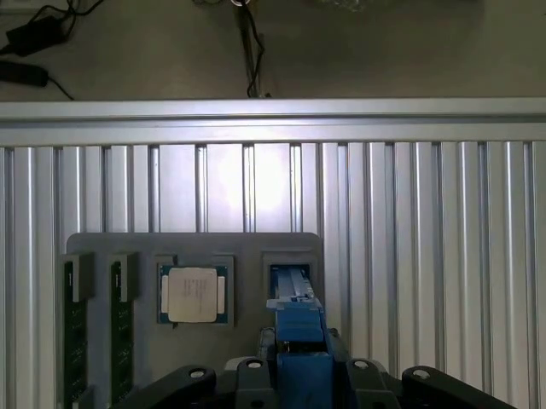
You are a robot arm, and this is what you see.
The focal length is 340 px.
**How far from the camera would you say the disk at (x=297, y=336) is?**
11.4 cm

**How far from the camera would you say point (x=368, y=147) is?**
28.4 cm

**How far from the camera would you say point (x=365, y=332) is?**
27.8 cm

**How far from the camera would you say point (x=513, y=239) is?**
28.4 cm

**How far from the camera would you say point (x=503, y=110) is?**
28.5 cm

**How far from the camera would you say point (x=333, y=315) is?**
27.8 cm

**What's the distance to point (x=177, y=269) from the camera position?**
25.6 cm

